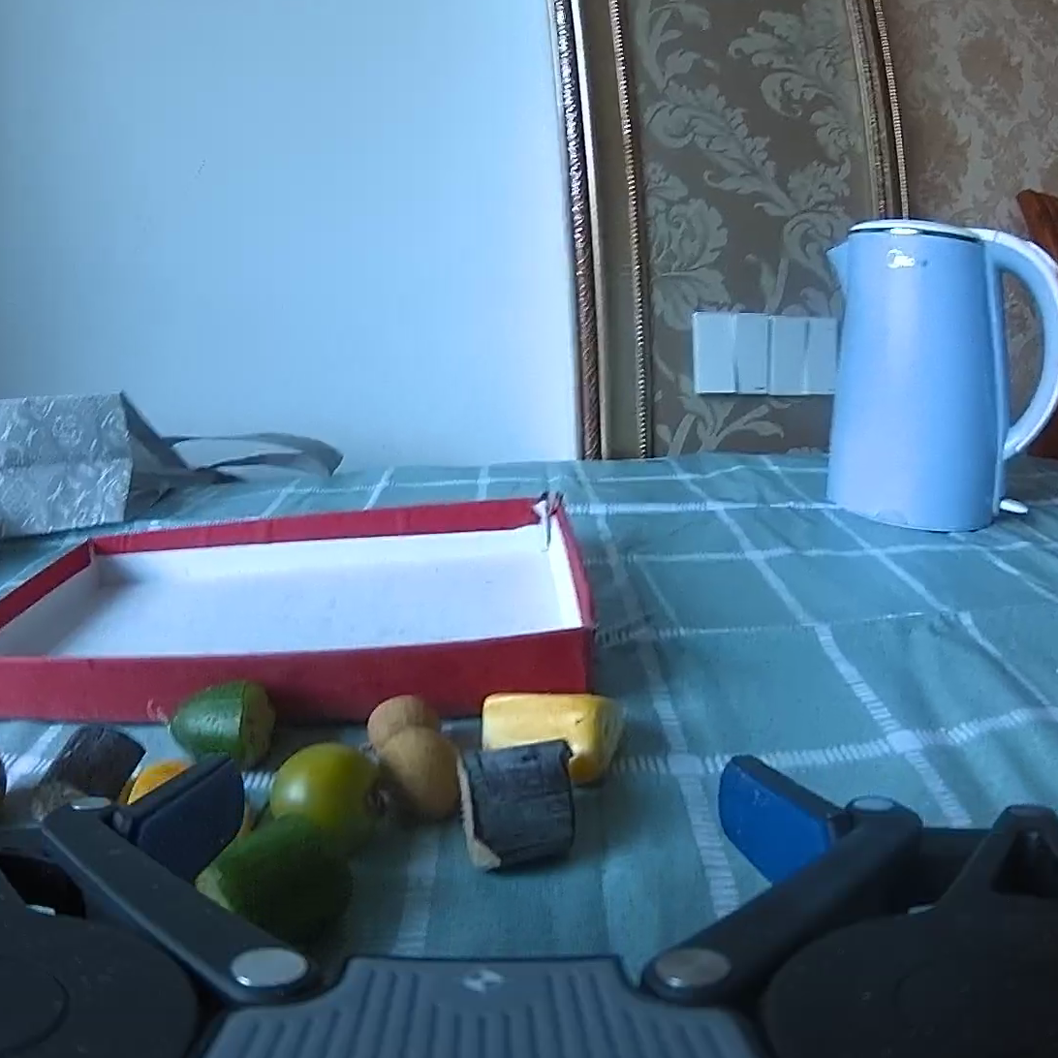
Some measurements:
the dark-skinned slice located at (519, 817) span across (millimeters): 32
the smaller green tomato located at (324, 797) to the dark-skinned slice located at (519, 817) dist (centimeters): 6
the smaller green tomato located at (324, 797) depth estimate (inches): 8
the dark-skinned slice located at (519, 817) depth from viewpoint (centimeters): 19
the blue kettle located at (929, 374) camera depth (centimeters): 44
